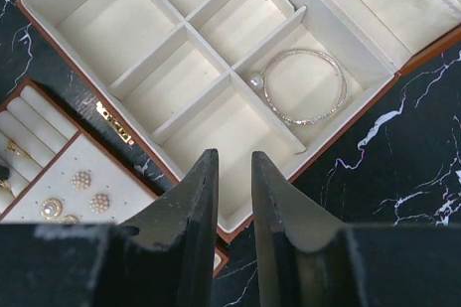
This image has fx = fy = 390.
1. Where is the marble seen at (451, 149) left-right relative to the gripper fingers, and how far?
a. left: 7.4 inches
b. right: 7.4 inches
b.
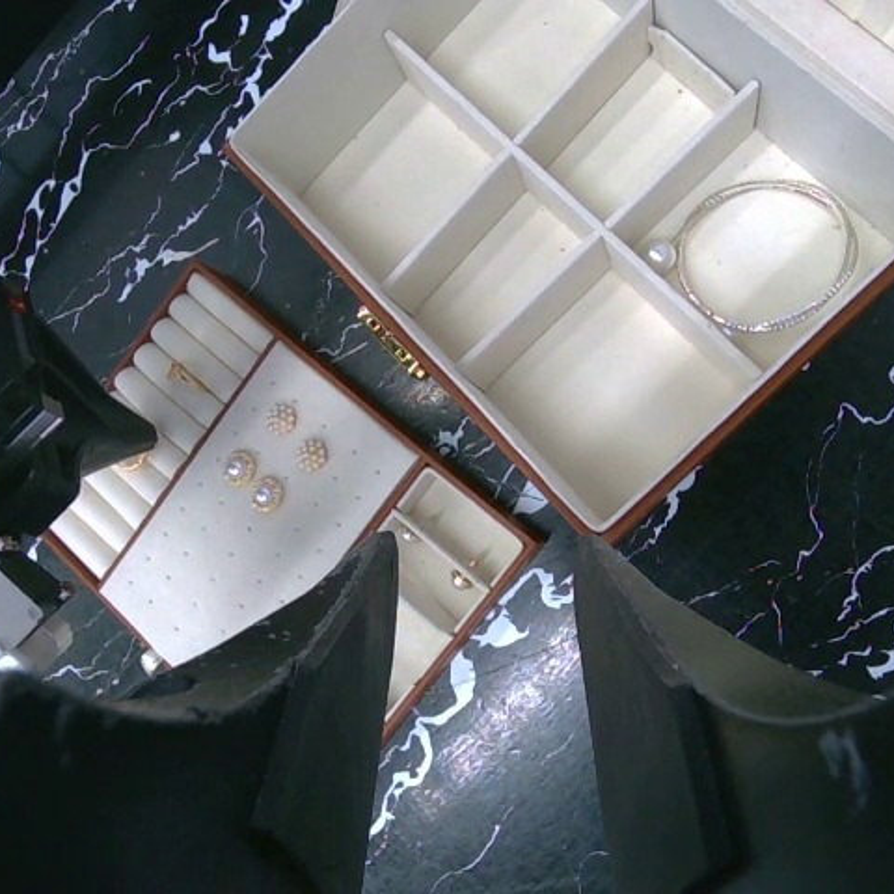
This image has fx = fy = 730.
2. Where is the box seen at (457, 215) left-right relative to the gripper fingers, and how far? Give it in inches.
Left: 0.5 inches
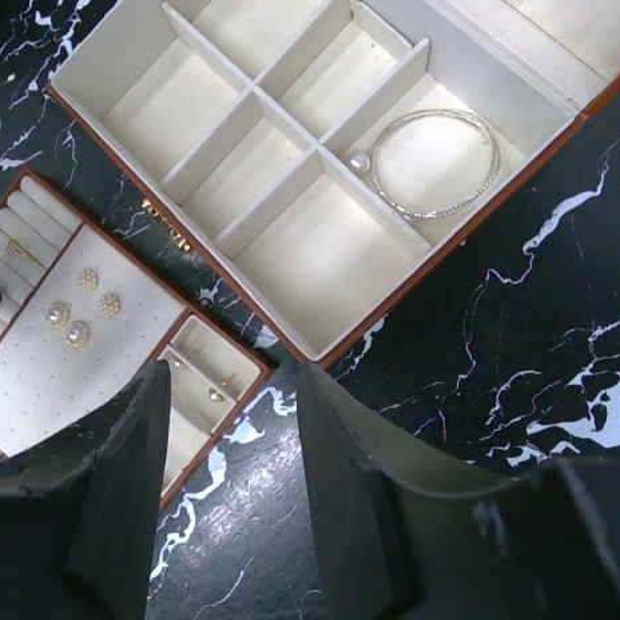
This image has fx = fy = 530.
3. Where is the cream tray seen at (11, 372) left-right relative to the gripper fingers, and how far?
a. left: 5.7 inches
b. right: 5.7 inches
a.
